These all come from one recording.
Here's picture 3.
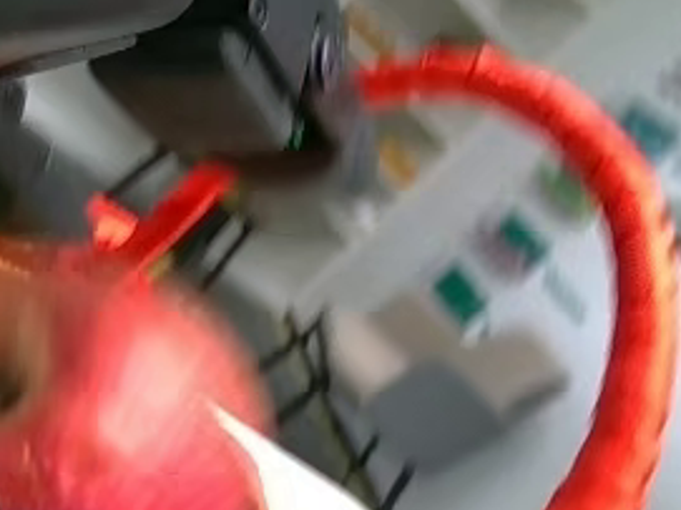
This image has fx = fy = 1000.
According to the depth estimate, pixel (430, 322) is 11.3 feet from the camera.
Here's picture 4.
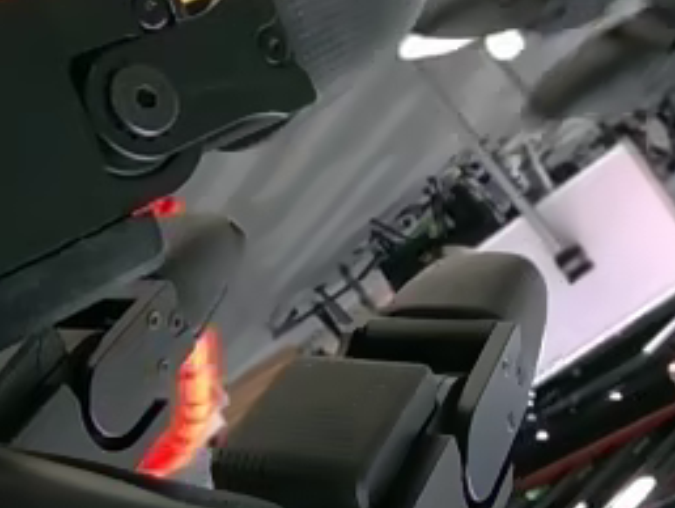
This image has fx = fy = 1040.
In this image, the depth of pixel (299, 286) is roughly 15.5 feet.
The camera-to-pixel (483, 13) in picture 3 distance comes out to 13.5 feet.
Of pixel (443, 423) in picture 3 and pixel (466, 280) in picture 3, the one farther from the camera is pixel (466, 280) in picture 3.
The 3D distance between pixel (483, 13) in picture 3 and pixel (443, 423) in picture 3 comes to 6.5 feet.
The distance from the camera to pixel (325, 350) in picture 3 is 9.6 feet.
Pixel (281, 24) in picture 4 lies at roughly 0.3 feet from the camera.
